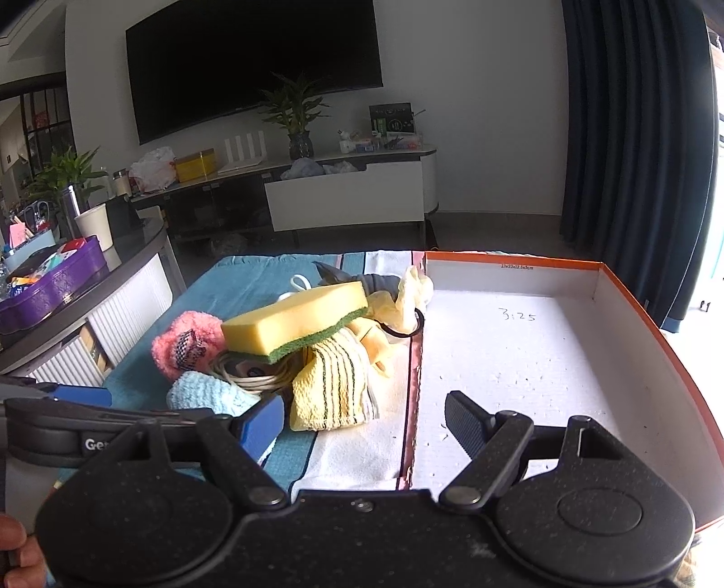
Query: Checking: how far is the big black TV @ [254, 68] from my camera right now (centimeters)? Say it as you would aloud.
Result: One hundred nineteen centimetres.
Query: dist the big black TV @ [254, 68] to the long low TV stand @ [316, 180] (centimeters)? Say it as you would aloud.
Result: Seventy-four centimetres.
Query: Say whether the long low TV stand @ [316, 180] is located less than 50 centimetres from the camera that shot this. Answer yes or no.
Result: No.
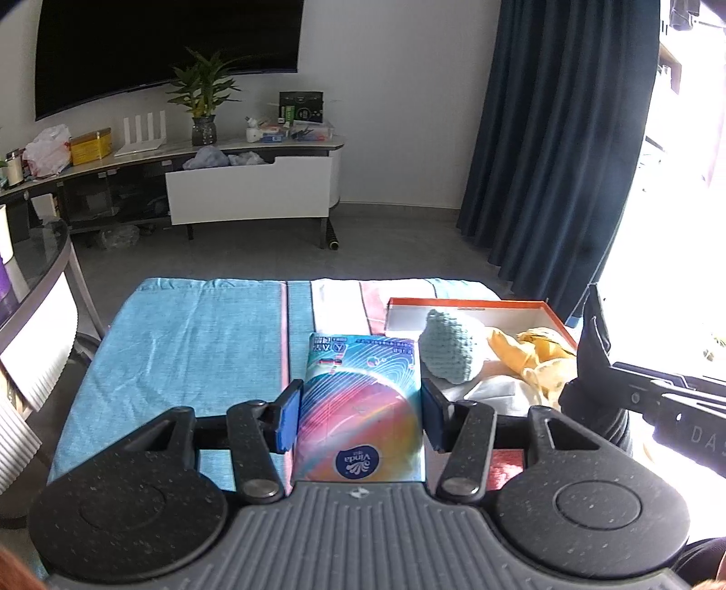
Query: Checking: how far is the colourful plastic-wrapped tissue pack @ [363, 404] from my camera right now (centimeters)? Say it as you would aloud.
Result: Thirteen centimetres.
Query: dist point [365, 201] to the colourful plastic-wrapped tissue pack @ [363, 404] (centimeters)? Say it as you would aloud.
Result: One hundred sixty-two centimetres.
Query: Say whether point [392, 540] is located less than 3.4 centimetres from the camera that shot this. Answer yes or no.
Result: No.
